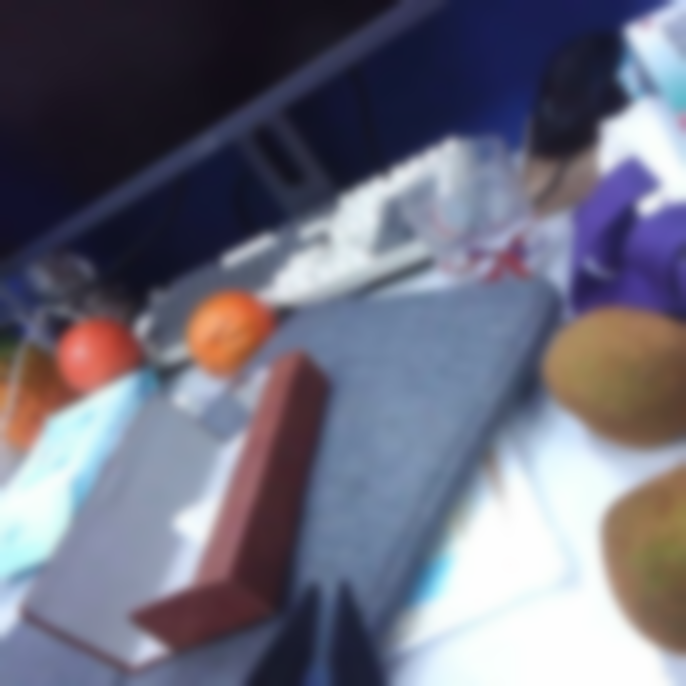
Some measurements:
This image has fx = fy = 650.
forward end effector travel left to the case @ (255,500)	15.0 cm.
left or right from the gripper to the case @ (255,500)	Left.
